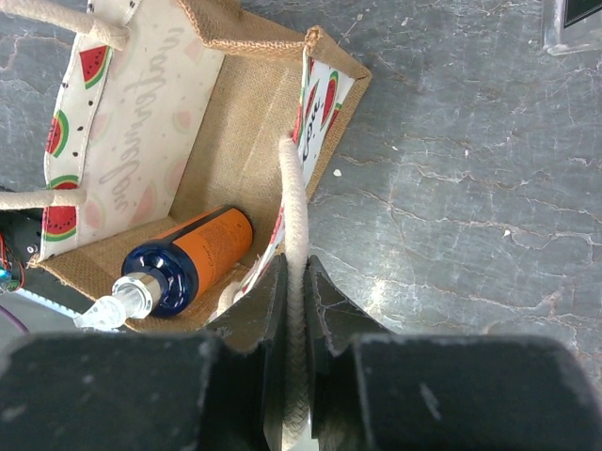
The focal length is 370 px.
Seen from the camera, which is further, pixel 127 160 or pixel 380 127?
pixel 380 127

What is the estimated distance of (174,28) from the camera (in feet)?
0.841

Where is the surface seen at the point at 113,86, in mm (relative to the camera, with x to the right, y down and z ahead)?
(-123, -92, 239)

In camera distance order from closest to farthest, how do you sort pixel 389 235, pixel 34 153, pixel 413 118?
pixel 413 118 → pixel 389 235 → pixel 34 153

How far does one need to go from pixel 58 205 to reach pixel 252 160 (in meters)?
0.164

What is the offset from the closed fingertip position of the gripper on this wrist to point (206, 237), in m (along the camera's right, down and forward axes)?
(-0.071, -0.009, 0.133)

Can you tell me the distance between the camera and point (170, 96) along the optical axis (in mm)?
295

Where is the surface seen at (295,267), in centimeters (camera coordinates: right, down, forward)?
(-0.2, 1.4, 12.8)

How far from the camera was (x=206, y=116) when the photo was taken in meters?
0.348

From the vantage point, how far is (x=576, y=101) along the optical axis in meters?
0.281

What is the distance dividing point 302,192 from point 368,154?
192mm

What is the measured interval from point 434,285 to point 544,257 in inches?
3.75

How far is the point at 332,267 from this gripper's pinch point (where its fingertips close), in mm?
218

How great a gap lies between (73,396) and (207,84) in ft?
1.093

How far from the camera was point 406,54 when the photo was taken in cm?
29.8

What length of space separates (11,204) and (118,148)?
0.277ft

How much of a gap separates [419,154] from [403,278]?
0.117 m

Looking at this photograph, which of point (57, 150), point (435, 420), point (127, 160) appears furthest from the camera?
point (127, 160)

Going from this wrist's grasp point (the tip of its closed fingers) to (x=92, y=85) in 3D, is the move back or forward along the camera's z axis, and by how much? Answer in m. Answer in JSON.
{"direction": "forward", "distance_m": 0.074}

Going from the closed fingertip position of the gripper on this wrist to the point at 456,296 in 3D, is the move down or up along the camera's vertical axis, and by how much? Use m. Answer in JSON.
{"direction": "down", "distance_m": 0.049}

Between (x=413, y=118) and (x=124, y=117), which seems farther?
(x=413, y=118)

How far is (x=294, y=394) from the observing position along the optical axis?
0.110 meters

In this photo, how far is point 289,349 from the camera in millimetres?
110

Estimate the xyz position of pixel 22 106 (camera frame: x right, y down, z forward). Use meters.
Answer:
(-0.303, -0.131, 0.395)

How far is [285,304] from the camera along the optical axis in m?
0.112

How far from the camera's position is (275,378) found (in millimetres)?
74

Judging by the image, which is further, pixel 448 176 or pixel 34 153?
pixel 34 153
